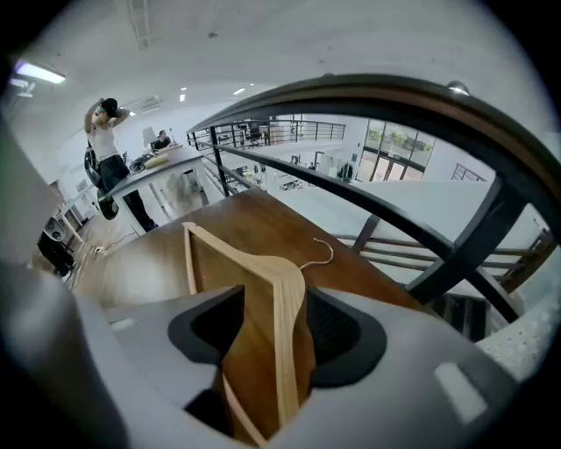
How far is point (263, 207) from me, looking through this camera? 34.3 centimetres
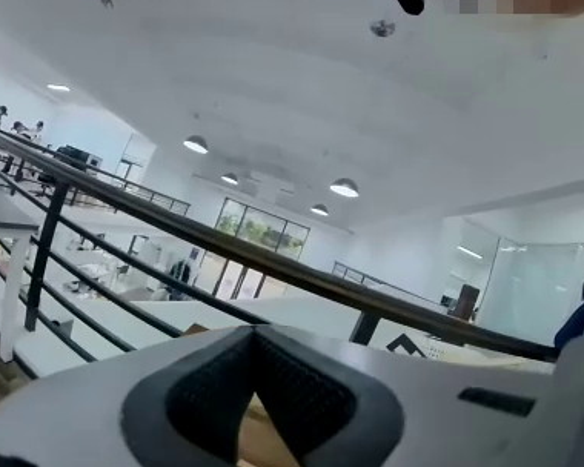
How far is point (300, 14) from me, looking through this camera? 218.9 centimetres
